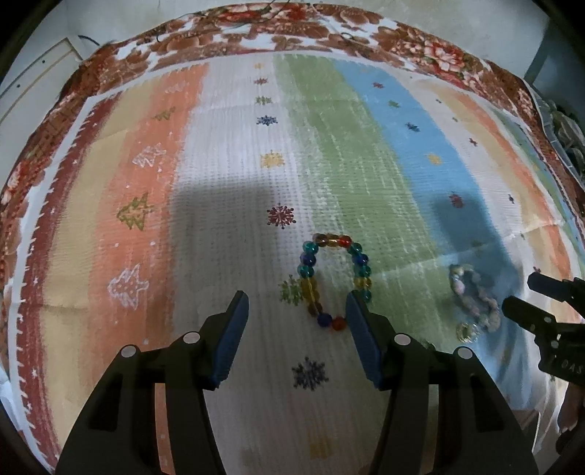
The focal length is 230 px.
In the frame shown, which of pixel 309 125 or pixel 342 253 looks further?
pixel 309 125

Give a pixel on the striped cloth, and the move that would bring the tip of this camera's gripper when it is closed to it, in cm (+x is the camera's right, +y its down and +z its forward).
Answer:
(227, 190), offset (-5.7, -7.7, 4.7)

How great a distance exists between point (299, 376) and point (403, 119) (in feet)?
1.04

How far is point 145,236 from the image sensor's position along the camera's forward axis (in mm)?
154

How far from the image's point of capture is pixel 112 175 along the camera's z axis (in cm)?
17.8

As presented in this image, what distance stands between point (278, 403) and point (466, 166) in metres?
0.33

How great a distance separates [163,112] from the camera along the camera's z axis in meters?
0.22

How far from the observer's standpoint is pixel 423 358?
0.06 meters

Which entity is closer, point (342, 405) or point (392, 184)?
point (342, 405)

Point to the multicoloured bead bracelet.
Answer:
(335, 280)

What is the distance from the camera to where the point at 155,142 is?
198 millimetres

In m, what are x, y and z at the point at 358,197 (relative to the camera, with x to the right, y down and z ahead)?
(0.053, -0.038, 0.186)

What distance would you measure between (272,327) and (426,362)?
0.10 m

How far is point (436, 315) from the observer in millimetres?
146

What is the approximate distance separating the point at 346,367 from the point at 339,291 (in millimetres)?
54

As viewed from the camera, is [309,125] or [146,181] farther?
[309,125]

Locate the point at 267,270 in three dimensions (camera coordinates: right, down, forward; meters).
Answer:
(-0.020, 0.020, 0.154)

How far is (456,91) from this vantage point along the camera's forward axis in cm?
36.8

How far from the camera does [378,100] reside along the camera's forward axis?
0.868 feet
